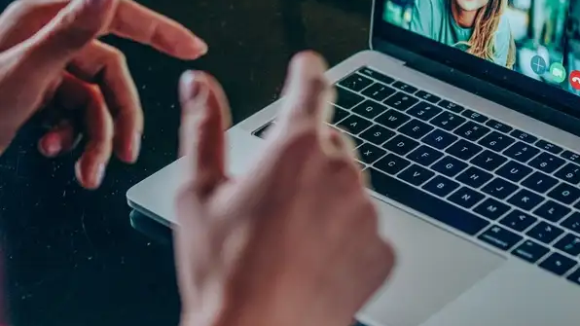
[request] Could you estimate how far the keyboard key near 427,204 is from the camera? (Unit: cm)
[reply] 118.6 cm.
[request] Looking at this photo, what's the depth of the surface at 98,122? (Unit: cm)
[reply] 128.7 cm.
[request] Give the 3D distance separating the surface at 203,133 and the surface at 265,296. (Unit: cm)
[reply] 10.5 cm.
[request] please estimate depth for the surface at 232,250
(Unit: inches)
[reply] 39.8 in.
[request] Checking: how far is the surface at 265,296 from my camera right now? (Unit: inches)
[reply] 39.6 in.
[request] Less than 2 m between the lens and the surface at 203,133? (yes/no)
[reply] Yes.
